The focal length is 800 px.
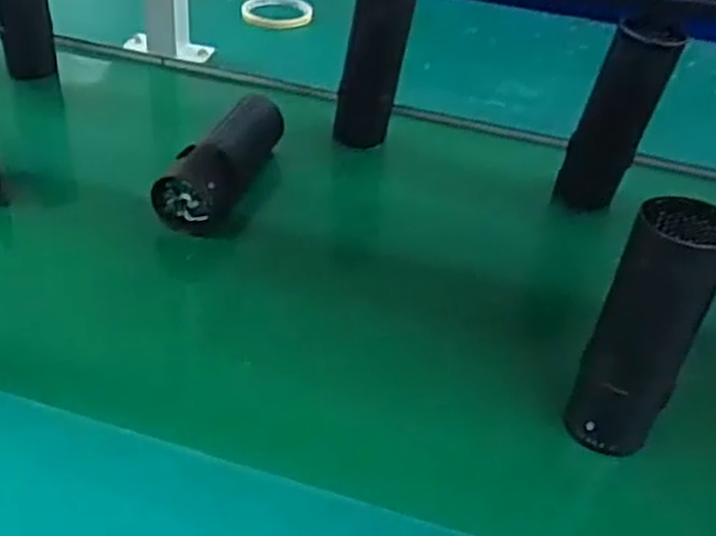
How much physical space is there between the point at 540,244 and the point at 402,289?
0.163m

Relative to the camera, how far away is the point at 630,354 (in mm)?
500

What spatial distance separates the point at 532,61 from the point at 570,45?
0.047 meters

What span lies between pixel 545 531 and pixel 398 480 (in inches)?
5.62

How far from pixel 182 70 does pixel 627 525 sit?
651mm

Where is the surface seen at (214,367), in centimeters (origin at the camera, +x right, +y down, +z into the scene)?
(-12.7, 8.9, 68.8)

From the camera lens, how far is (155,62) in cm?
91.7

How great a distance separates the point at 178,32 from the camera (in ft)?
2.944

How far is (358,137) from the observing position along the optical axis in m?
0.805

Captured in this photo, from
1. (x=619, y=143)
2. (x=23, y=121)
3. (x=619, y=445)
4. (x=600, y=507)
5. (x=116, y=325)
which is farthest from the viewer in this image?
(x=23, y=121)

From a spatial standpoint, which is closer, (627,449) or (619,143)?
(627,449)

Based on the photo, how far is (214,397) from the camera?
68.7cm

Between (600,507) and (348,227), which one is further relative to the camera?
(348,227)

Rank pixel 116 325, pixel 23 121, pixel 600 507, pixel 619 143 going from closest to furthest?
pixel 600 507 < pixel 116 325 < pixel 619 143 < pixel 23 121

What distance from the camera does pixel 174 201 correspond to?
66.7cm

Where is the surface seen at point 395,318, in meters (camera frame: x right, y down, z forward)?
(0.032, 0.048, 0.737)

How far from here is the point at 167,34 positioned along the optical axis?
2.936ft

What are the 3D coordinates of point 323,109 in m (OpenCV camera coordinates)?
(-0.038, -0.159, 0.835)

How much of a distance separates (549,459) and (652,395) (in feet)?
0.450

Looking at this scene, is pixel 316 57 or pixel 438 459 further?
pixel 316 57

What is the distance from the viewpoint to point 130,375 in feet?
2.228

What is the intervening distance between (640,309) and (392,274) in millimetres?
292

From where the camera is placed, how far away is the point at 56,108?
0.918 metres
